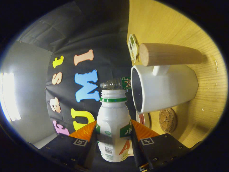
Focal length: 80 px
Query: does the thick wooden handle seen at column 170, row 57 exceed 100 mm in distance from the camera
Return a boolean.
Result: false
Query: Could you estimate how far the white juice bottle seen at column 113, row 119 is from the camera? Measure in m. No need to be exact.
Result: The camera is 0.09 m from the white juice bottle seen at column 113, row 119.
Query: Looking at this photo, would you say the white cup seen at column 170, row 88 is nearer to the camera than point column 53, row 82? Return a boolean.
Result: true
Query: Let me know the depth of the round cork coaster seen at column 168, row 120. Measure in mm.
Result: 132 mm, roughly.
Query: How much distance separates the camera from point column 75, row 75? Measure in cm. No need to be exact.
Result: Approximately 86 cm.
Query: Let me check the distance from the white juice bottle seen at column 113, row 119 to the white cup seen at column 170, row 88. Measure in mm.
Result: Estimated: 81 mm.
